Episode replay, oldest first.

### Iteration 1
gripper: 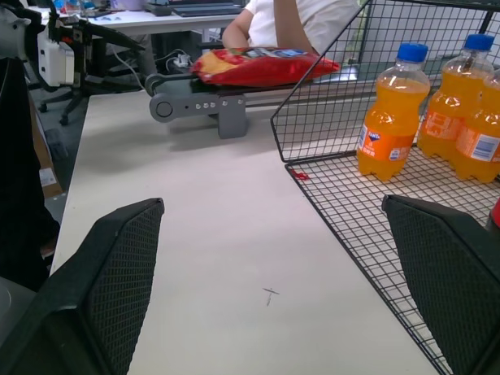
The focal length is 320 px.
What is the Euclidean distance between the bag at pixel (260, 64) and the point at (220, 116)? 9.3 cm
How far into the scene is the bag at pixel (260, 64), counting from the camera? 46.3 cm

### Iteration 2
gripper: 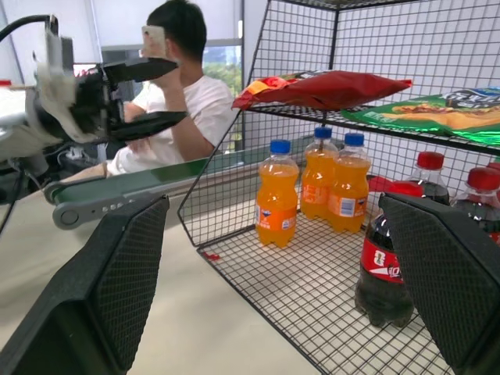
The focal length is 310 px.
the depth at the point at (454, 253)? 6.8 cm
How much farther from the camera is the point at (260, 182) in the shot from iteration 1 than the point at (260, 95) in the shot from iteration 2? 7.1 cm
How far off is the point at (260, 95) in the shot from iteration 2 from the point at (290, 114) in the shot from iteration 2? 4.7 cm
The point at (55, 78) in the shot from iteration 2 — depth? 26.9 cm
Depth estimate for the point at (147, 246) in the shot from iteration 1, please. 8.4 cm
